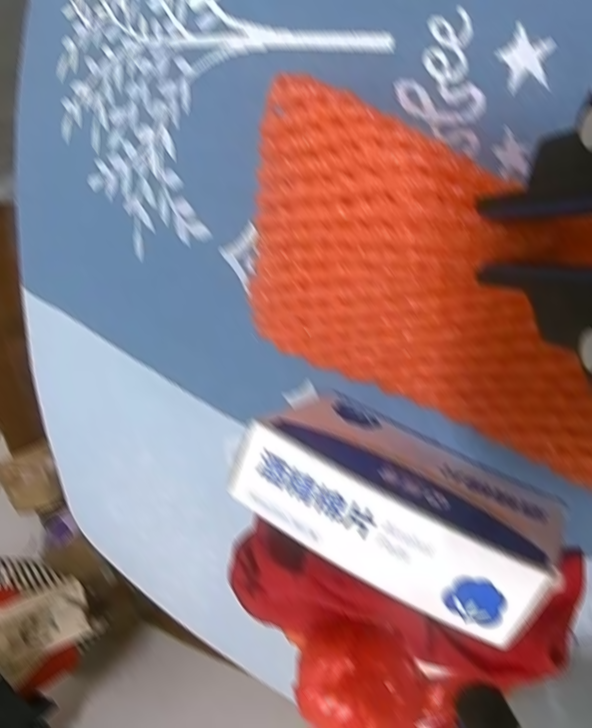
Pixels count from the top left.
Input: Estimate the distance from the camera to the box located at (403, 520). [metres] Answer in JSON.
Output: {"estimate_m": 0.145}
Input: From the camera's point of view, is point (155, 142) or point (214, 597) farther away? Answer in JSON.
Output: {"estimate": "point (214, 597)"}
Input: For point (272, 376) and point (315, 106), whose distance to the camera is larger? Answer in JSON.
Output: {"estimate": "point (272, 376)"}
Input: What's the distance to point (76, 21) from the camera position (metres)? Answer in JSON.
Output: {"estimate_m": 0.240}
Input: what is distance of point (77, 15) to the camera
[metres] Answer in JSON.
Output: {"estimate_m": 0.237}
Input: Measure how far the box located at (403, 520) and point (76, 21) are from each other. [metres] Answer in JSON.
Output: {"estimate_m": 0.299}
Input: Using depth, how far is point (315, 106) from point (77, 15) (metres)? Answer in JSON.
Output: {"estimate_m": 0.211}
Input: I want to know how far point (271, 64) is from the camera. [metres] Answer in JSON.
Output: {"estimate_m": 0.174}
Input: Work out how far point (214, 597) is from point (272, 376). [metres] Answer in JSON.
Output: {"estimate_m": 0.216}
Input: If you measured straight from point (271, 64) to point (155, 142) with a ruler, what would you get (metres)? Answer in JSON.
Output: {"estimate_m": 0.078}
